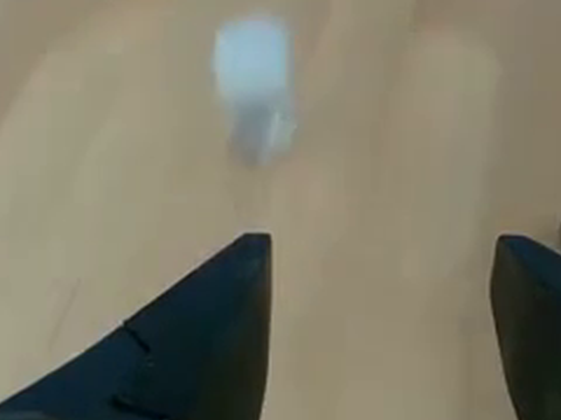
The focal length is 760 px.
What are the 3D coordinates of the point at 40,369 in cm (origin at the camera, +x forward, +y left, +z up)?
(30.8, 9.4, -6.2)

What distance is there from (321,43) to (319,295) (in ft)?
0.490

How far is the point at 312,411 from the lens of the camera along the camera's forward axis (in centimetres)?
29.1

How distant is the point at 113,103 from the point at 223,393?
32.7cm

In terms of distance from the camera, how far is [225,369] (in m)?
0.076

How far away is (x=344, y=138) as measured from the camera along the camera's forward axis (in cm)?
36.3

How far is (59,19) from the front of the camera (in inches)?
16.64

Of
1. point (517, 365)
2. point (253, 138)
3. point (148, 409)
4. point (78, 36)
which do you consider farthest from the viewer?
point (78, 36)

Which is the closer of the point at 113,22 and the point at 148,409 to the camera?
the point at 148,409

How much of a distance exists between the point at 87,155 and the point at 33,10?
0.382 feet

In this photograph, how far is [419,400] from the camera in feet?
0.951

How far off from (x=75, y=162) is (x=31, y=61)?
78 millimetres

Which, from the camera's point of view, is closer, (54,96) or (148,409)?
(148,409)

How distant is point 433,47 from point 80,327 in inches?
8.82

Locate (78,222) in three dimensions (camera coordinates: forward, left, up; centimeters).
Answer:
(34.5, 9.0, -0.5)

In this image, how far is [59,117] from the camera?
382mm

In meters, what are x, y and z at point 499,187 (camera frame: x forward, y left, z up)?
(0.341, -0.100, 0.010)

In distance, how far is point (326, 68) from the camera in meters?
0.389

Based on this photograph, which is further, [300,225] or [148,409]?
[300,225]

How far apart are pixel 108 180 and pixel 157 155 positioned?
26 mm

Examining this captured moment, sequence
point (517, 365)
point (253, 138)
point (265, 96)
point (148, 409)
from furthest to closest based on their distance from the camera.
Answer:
point (253, 138) > point (265, 96) > point (517, 365) > point (148, 409)

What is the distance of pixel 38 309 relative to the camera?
0.323 m

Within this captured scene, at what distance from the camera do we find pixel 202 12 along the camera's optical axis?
41.8 cm
